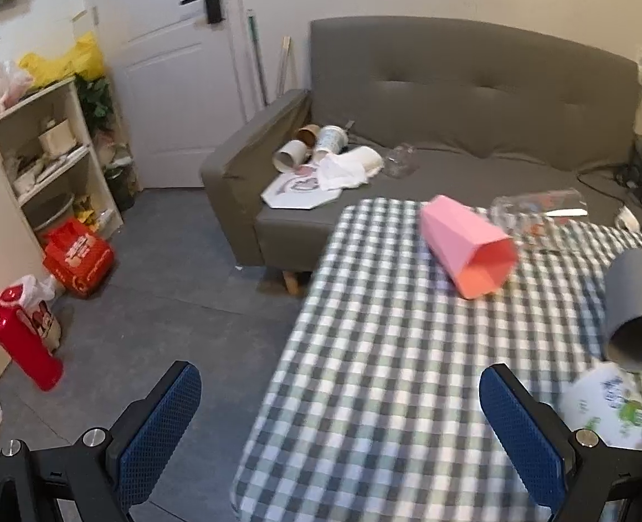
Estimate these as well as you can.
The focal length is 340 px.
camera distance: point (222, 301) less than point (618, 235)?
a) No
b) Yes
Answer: a
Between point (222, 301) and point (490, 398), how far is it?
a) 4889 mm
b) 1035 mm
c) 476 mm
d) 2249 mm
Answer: b
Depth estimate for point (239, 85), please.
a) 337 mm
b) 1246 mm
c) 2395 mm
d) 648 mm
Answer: b
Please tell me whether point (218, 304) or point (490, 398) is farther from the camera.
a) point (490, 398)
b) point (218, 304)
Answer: b
